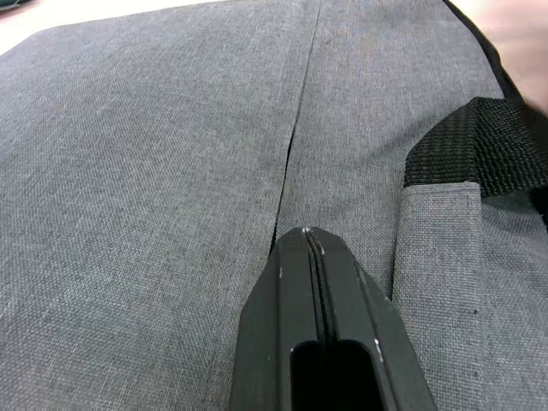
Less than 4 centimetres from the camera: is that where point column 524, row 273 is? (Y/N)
N
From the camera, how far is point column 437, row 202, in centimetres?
9.9
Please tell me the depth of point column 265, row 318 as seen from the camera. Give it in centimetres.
6.3
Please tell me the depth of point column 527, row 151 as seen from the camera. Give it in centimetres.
10.5
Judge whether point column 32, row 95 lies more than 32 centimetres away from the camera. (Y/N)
N
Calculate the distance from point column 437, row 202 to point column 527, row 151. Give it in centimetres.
3.7
